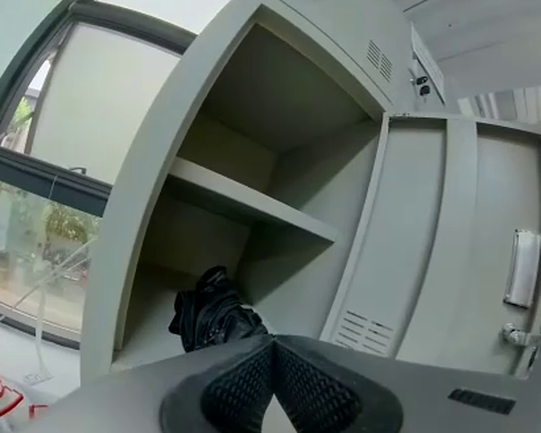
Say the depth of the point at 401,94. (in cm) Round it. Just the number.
33
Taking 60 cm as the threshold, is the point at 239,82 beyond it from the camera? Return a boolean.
false
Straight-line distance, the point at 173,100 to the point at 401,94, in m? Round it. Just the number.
0.40
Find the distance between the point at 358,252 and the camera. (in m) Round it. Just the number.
0.26
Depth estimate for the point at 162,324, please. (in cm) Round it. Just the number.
23
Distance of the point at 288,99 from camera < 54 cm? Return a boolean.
true
